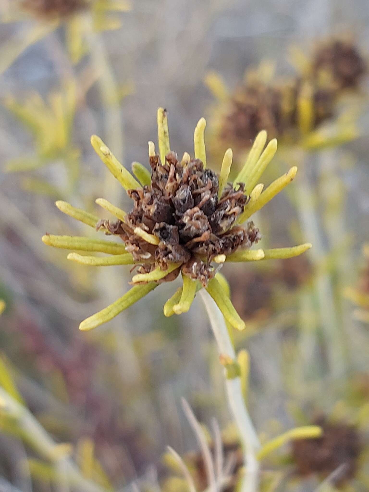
1. Could you tell me the width of the dried flower head at pixel (180, 222) (inches)?
0.9
2. What's the z-distance of the dried flower head at pixel (180, 222) from the camera (inches)?
2.4
